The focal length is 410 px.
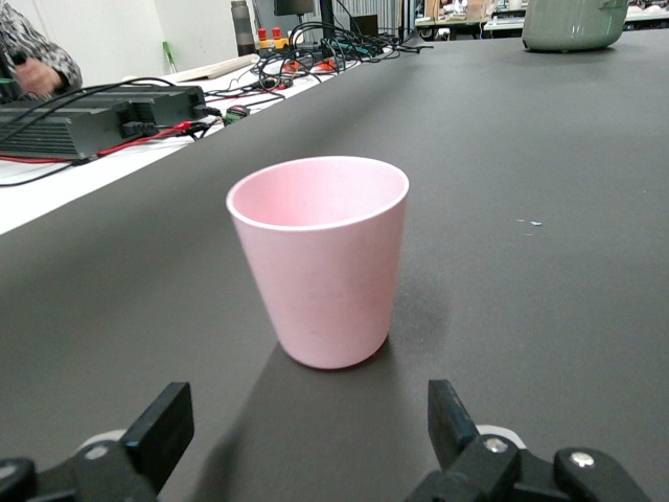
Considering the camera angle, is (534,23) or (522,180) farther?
(534,23)

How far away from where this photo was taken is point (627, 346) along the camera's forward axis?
18.7 cm

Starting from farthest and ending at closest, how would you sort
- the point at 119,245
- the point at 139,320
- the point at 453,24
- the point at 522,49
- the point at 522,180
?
the point at 453,24, the point at 522,49, the point at 522,180, the point at 119,245, the point at 139,320

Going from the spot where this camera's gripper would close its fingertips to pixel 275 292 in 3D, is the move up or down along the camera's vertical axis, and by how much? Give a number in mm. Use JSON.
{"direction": "up", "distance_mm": 47}

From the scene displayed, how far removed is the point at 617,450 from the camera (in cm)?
14.5

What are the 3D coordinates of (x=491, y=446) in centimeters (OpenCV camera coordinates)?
(4.0, 5.0, 10.5)

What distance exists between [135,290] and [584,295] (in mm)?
269

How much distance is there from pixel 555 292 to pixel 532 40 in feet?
3.766

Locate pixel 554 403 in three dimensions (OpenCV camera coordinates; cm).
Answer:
(8.9, 6.0, 16.4)

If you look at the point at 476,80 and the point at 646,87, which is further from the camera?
the point at 476,80

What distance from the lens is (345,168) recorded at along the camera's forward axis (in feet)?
0.647

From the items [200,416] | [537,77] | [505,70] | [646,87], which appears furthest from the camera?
[505,70]

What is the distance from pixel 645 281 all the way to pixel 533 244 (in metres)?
0.065

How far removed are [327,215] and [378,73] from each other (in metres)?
0.901

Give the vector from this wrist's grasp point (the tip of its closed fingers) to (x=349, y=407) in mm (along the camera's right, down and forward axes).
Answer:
(15, 2, 6)

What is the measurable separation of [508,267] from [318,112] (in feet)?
1.638

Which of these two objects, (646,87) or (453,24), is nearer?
(646,87)

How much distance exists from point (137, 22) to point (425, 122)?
8.552 feet

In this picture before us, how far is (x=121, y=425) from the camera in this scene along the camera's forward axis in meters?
0.171

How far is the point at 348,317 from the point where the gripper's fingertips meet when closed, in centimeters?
4.0

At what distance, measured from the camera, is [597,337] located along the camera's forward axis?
194 millimetres

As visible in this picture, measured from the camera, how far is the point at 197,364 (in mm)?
199

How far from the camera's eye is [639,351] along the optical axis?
183 mm

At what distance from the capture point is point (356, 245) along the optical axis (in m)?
0.146

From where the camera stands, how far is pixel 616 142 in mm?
429

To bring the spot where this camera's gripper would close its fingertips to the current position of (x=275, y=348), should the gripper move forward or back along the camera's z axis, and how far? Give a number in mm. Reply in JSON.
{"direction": "forward", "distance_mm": 41}

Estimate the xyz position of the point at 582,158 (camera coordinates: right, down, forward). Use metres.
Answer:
(0.242, -0.096, 0.398)
